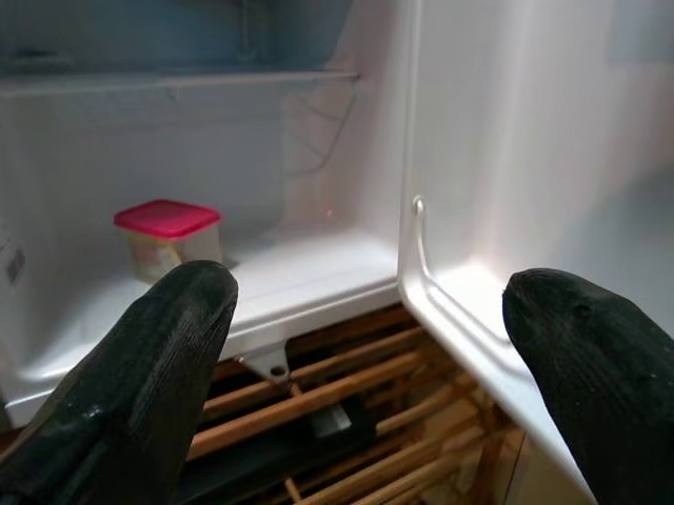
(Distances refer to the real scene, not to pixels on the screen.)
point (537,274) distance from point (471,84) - 24.5 cm
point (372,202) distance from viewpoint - 49.4 cm
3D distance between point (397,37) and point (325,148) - 18.2 cm
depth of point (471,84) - 29.9 cm
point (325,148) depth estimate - 54.8 cm
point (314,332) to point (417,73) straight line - 25.7 cm
